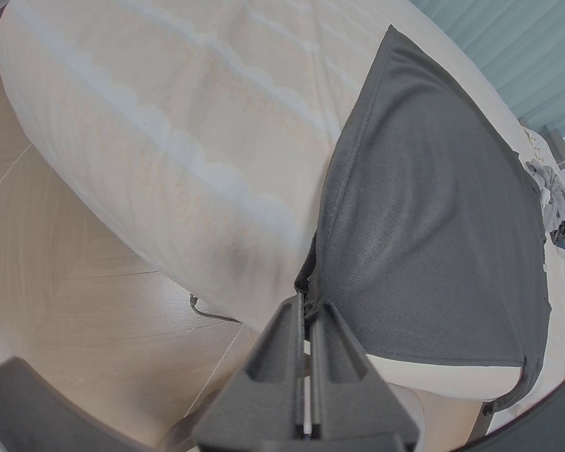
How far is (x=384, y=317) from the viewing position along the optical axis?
0.123 meters

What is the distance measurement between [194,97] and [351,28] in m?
0.243

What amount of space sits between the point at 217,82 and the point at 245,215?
0.086 meters

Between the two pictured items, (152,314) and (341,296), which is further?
(152,314)

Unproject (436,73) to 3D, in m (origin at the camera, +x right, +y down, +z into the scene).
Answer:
(0.230, -0.225, 0.213)

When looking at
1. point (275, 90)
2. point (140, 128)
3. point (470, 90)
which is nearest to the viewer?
point (140, 128)

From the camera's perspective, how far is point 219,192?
4.00 inches

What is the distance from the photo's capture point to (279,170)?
0.113 metres

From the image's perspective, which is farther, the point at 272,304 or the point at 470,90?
the point at 470,90

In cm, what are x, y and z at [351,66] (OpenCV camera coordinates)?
(6.6, -15.4, 16.2)

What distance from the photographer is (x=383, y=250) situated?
12.6 cm

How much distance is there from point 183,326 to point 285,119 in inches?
19.34

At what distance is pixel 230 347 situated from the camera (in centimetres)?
47.0

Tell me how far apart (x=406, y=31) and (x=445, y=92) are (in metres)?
0.226

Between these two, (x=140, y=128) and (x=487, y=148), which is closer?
(x=140, y=128)

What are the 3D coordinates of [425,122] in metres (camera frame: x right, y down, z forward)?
(0.149, -0.105, 0.172)

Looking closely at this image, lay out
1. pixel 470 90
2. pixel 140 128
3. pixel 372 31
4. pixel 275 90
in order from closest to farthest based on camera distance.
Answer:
pixel 140 128
pixel 275 90
pixel 372 31
pixel 470 90

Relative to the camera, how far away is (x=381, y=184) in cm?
13.5

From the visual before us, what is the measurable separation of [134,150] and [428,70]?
1.179ft

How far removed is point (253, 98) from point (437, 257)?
0.183 m

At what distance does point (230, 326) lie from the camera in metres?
0.481

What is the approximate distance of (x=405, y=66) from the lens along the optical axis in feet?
0.612

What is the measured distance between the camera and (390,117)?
6.05 inches
